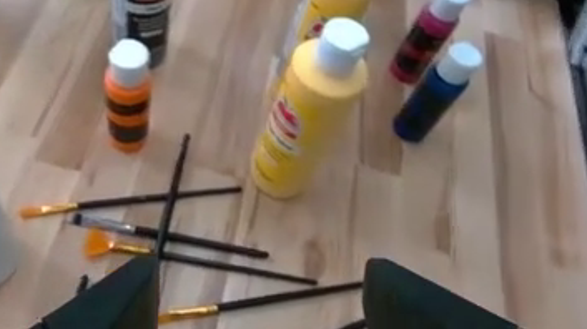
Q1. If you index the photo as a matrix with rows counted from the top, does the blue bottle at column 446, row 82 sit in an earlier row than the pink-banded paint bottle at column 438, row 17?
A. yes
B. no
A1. B

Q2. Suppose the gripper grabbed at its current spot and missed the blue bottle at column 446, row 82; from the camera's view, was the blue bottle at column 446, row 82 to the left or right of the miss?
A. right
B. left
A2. A

